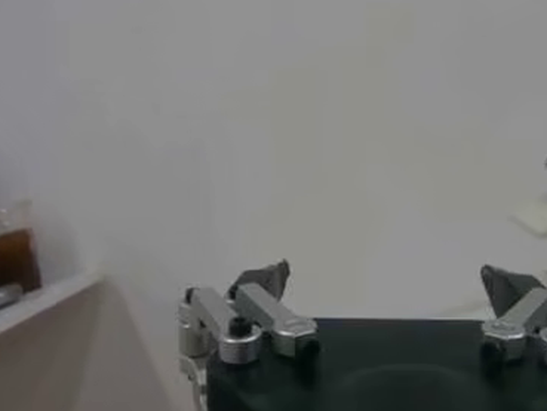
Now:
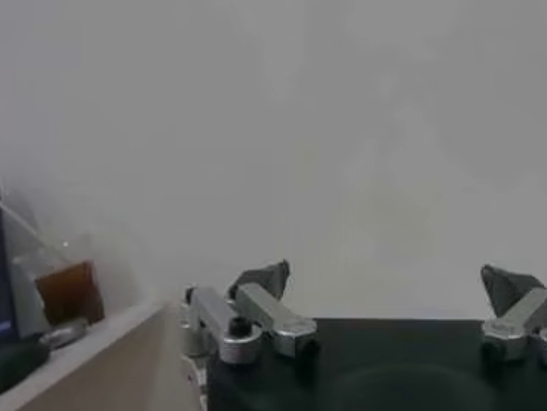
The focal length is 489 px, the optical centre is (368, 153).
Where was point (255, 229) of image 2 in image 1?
[199, 203]
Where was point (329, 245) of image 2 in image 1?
[272, 222]
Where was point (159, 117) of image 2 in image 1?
[107, 89]
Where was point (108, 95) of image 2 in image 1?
[56, 63]
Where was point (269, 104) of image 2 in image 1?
[218, 82]
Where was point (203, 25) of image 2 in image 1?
[157, 0]
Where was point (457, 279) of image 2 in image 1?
[393, 260]
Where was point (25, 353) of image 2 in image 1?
out of view
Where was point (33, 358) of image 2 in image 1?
out of view
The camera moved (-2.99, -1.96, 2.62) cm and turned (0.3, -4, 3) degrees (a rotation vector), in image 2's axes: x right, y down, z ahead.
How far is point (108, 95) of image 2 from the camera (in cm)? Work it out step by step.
Match in image 1: (56, 63)
Lens distortion: small
Without the rotation = (56, 63) rotated by (-0.3, 4, -3) degrees = (98, 84)
Disparity in y = 84 − 95 = -11 px
Pixels from centre = 84 − 153 = -69 px
Depth = (focal length × move down − pixels from centre × move ahead) / disparity = (489 × (-1.96) − (-69) × 2.62) / (-11) = (-958.44 − (-180.78)) / (-11) = -777.66 / (-11) = 70.7 cm
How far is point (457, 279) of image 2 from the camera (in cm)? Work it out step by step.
Match in image 1: (393, 260)
Lens distortion: small
Without the rotation = (393, 260) rotated by (-0.3, 4, -3) degrees = (433, 261)
Disparity in x = 433 − 457 = -24 px
Pixels from centre = 433 − 368 = 65 px
Depth = (focal length × move right − pixels from centre × move ahead) / disparity = (489 × (-2.99) − 65 × 2.62) / (-24) = (-1462.11 − 170.3) / (-24) = -1632.41 / (-24) = 68.0 cm
